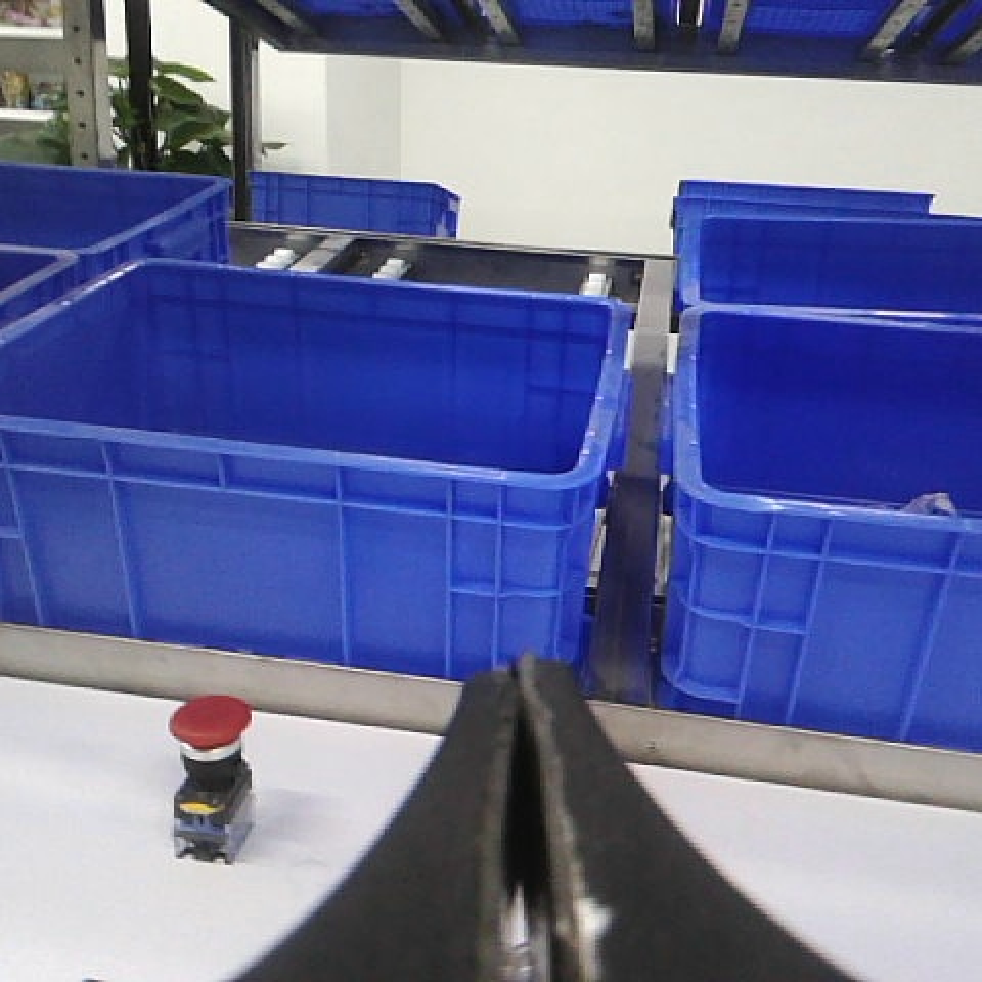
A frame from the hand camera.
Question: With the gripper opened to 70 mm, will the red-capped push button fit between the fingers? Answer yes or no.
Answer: yes

